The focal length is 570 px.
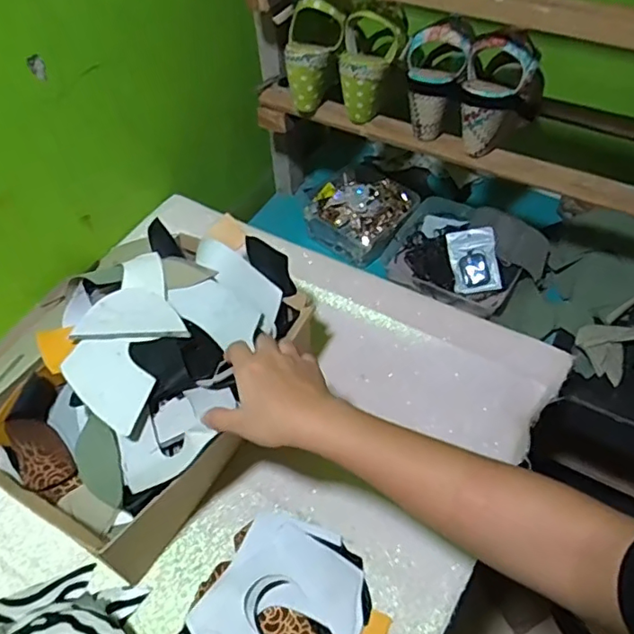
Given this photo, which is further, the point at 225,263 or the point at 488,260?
the point at 488,260

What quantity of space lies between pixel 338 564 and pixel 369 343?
26.0 cm

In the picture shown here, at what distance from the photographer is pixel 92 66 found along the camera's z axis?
26.07 inches

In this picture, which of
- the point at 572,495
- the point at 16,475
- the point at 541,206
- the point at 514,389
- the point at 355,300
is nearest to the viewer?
the point at 572,495

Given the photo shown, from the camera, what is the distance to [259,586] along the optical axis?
531 millimetres

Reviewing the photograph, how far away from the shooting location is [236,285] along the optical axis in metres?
0.61

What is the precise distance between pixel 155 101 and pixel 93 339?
38.9 cm

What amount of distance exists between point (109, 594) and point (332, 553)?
21.7 cm

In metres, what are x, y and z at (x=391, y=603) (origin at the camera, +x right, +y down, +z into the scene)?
(0.070, 0.271, 0.536)

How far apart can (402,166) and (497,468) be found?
2.699 ft

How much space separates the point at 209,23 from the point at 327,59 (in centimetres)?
18.7

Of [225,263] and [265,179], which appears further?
[265,179]

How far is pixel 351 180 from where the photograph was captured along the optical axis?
100.2 cm

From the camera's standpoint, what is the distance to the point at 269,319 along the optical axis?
0.62 m

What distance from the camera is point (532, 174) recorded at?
29.08 inches

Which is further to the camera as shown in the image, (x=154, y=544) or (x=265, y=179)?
(x=265, y=179)

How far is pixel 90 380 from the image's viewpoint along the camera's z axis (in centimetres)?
54.1

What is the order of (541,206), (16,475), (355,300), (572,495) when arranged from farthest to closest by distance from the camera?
1. (541,206)
2. (355,300)
3. (16,475)
4. (572,495)

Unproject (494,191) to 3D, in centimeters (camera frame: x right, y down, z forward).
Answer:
(32.7, -23.1, 104.5)

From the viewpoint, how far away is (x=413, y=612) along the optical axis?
1.734ft

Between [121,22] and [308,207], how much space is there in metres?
0.39

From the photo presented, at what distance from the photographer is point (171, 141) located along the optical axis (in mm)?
847

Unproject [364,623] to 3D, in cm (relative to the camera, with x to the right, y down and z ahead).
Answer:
(4.4, 28.3, 52.3)
